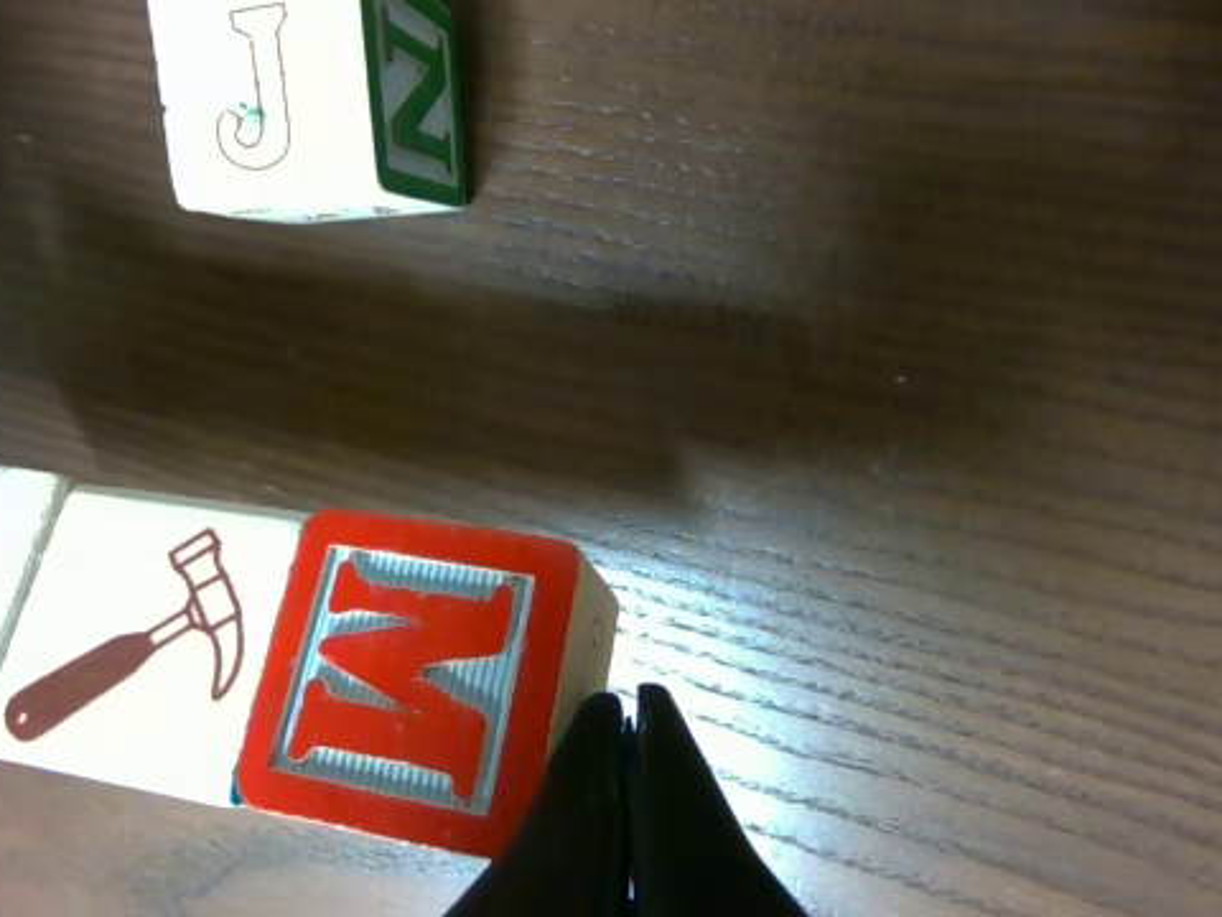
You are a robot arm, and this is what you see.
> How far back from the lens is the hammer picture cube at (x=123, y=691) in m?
0.084m
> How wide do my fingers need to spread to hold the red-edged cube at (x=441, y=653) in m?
0.030m
